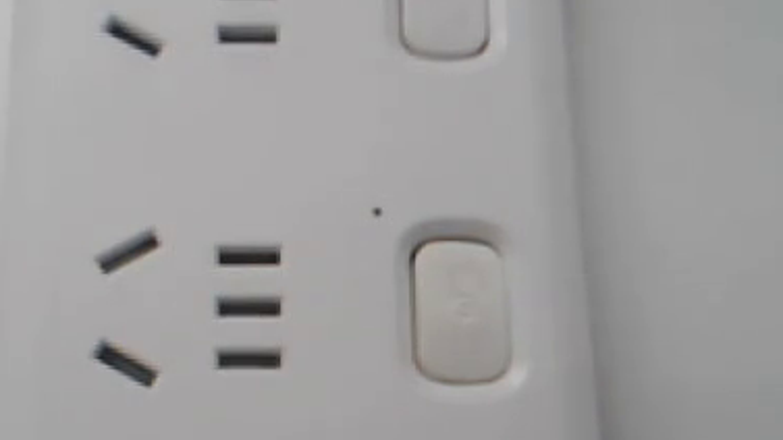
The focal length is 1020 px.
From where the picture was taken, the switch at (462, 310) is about 11.4 cm away.
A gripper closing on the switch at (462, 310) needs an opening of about 1.1 cm.
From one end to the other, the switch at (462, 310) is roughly 1.6 cm.
